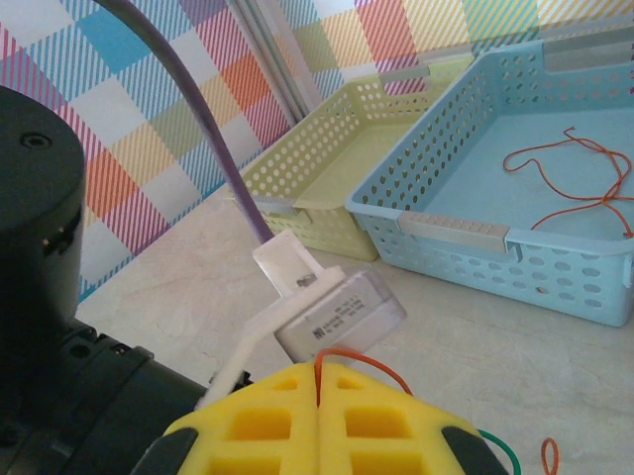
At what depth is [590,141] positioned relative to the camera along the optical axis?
1.225 ft

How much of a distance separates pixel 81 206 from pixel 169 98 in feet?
2.300

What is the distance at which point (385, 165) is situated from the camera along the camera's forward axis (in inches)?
14.30

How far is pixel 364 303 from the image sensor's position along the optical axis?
13.2 centimetres

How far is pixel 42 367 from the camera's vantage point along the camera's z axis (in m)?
0.118

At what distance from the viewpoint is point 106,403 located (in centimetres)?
12.2

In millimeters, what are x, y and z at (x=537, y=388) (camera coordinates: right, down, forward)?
(140, 93, 240)

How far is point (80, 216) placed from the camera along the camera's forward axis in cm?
9.3

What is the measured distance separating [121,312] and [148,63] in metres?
0.432

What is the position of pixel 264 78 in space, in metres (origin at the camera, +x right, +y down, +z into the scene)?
(-0.100, -0.340, 0.823)

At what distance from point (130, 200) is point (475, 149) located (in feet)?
1.906

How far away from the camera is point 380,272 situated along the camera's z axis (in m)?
0.377

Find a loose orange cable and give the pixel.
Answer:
[570,188]

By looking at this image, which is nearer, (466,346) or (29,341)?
(29,341)

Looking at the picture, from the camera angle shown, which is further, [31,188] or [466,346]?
[466,346]

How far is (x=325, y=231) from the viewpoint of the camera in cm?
39.8

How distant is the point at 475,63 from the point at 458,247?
0.892ft

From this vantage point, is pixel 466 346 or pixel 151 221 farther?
pixel 151 221
